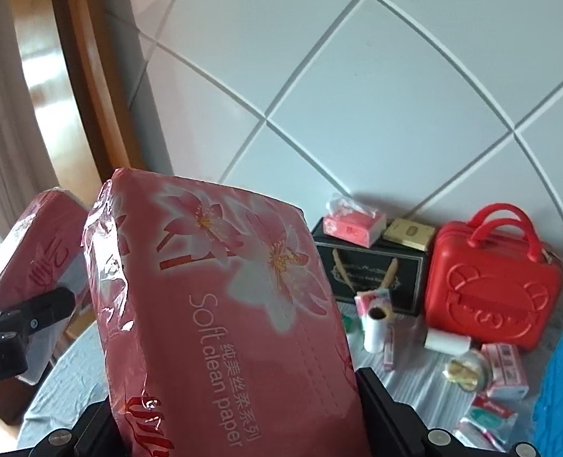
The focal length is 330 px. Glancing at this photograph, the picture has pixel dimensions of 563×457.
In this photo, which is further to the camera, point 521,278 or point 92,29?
point 92,29

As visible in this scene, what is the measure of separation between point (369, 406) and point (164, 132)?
1.011 m

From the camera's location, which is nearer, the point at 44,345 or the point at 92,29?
the point at 44,345

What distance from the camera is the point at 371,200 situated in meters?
0.799

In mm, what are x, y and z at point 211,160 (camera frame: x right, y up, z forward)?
(-203, 204, 939)

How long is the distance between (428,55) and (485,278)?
1.528ft

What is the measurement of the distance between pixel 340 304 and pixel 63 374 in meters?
0.767

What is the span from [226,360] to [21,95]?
189.6 cm

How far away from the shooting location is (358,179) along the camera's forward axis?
2.581ft

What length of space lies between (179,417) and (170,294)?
1.25 inches

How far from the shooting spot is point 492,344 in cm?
55.0

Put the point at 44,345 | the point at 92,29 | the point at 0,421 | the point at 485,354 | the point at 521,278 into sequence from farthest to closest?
the point at 0,421
the point at 92,29
the point at 485,354
the point at 521,278
the point at 44,345

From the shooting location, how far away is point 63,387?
24.42 inches

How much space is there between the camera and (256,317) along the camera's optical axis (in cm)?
9.2

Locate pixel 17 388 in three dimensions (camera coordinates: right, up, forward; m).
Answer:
(-1.581, -0.891, 1.293)

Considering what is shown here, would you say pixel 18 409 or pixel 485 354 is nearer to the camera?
pixel 485 354

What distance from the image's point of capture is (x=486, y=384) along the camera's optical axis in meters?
0.470

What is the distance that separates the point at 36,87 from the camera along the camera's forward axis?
86.6 cm

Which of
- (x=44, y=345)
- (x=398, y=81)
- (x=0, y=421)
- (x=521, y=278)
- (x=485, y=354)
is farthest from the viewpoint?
(x=0, y=421)

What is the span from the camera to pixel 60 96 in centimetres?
83.8

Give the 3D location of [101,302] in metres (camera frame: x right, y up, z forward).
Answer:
(-0.051, -0.020, 0.081)

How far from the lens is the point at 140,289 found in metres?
0.076

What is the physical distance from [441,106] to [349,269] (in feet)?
1.431
